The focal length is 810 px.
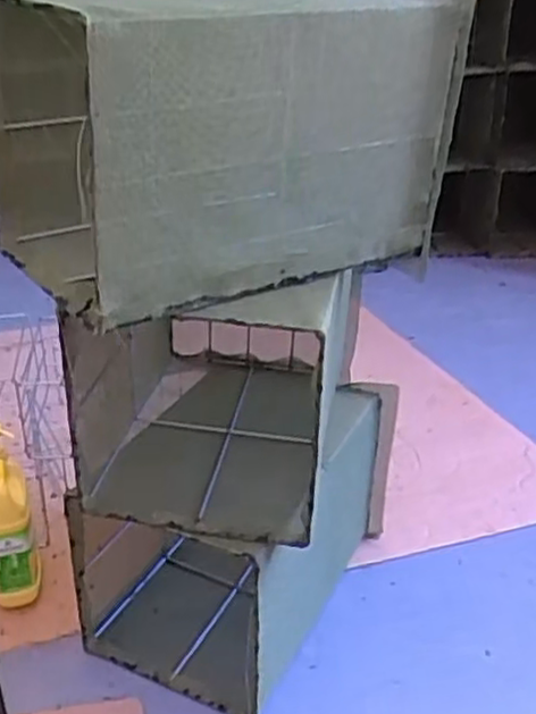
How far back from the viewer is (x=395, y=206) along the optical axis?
2.921ft

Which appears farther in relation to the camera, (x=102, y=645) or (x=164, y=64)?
(x=102, y=645)

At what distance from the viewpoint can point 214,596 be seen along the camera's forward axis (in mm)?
1176

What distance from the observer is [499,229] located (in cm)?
247.8

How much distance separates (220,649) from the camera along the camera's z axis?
107.7 cm

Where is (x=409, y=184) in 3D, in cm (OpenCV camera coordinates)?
(15.1, -18.5, 88.9)

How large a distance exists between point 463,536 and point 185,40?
93.8 cm

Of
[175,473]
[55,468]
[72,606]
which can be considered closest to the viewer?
[175,473]

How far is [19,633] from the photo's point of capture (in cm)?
109.7

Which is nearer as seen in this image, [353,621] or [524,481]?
[353,621]

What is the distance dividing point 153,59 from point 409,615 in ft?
2.77

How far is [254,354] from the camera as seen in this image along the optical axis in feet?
4.03

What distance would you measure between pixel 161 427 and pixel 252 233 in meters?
0.36

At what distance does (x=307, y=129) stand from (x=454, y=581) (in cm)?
75.0

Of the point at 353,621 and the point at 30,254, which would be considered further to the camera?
the point at 353,621

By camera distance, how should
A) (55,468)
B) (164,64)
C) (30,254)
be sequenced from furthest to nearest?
(55,468) > (30,254) > (164,64)

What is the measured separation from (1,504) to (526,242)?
1925mm

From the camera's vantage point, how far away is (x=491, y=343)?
196.0 cm

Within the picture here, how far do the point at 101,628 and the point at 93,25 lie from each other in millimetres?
802

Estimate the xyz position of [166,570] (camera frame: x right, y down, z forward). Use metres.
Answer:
(-0.152, 0.320, 1.185)

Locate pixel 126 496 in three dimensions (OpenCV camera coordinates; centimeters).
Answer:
(-18.2, 17.9, 101.7)

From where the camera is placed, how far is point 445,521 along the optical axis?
4.344ft

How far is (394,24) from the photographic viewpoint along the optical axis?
2.569ft
